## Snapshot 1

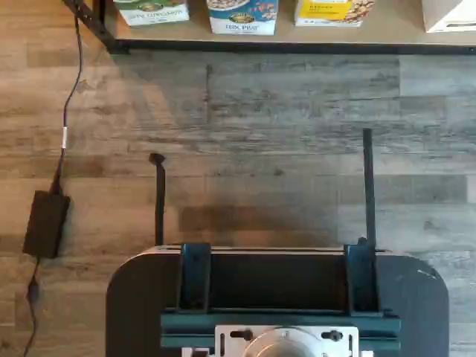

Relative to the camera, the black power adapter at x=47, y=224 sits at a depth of 98.4 cm.
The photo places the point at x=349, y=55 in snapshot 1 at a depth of 98.5 cm.
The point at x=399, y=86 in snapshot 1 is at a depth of 98.2 cm.
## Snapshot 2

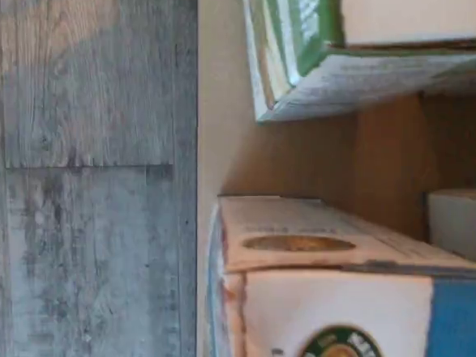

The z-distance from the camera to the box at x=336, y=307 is 11.0 cm.
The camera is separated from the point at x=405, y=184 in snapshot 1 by 97.8 cm.
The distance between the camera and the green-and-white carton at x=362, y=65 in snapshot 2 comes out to 11.8 cm.
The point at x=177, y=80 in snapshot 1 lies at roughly 99.4 cm from the camera.
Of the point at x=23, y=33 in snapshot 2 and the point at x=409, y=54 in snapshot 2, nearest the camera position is the point at x=409, y=54 in snapshot 2.
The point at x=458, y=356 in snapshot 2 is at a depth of 11.0 cm.
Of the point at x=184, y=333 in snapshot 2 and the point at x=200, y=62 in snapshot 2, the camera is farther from the point at x=184, y=333 in snapshot 2.
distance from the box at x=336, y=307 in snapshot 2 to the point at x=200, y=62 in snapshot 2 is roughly 22.7 cm
